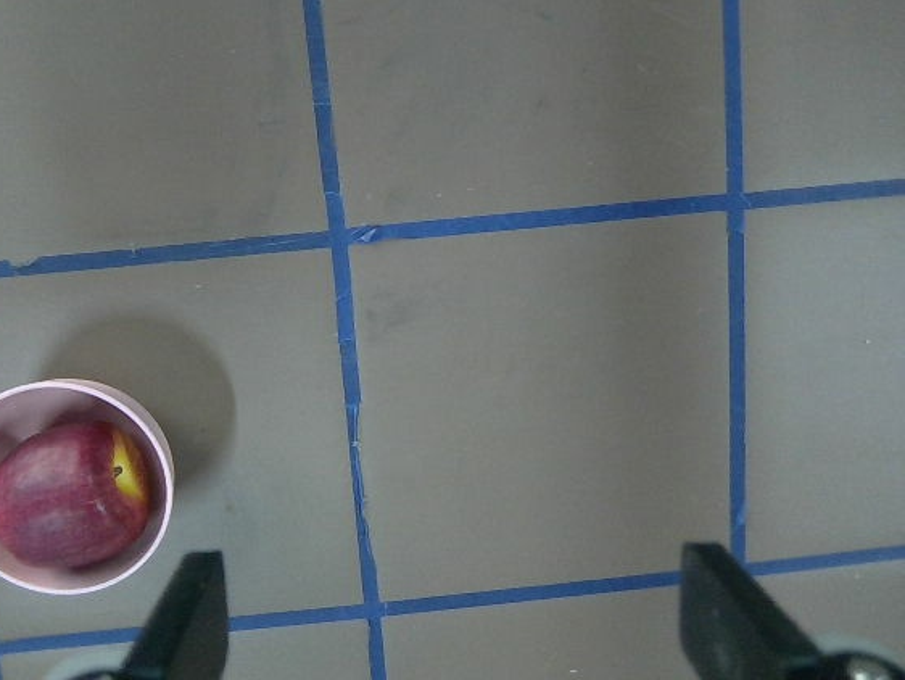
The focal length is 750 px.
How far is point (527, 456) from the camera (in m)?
0.459
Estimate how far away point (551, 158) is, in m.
0.429
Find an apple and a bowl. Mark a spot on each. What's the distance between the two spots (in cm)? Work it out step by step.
Apple: at (70, 495), depth ~ 38.2 cm
Bowl: at (26, 410), depth ~ 42.3 cm
Offset in the image plane ~ 5.6 cm
Depth offset = 42.3 - 38.2 = 4.1 cm
Straight-line distance = sqrt(offset in the image plane**2 + depth offset**2) = sqrt(5.6**2 + 4.1**2) = 6.9 cm
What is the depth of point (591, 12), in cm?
41.6
